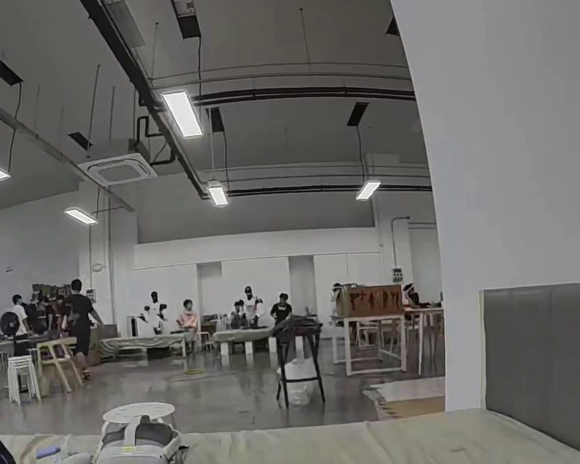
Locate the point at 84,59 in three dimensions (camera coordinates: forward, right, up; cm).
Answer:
(545.5, -327.8, 314.6)

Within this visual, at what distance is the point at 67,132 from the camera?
6.947m

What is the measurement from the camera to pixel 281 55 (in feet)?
20.245

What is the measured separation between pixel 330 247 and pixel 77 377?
17.515 ft

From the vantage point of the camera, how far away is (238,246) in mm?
7718

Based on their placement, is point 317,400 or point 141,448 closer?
point 141,448

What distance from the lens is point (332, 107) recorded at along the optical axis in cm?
797.5

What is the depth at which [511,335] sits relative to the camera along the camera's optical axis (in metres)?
0.930

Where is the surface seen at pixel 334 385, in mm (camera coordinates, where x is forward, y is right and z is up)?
(3825, 502, -1646)

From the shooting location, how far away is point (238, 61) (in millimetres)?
6175

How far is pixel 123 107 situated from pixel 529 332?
7466 millimetres

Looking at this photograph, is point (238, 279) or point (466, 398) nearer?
point (466, 398)

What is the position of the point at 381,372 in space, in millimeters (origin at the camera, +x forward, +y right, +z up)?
(4194, 1122, -1642)

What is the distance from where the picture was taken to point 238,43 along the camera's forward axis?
5.876 meters

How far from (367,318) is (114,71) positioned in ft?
18.874

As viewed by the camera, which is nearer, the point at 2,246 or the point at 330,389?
the point at 330,389

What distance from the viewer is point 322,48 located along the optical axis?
6.088 metres

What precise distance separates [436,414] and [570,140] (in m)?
0.875

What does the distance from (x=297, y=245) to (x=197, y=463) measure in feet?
23.167

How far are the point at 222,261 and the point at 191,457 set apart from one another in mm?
6915

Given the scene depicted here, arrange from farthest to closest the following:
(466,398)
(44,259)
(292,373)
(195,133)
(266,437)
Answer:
(44,259) → (195,133) → (292,373) → (466,398) → (266,437)

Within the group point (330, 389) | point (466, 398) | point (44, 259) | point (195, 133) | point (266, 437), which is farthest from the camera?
point (44, 259)

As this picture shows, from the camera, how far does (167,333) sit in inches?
271.55
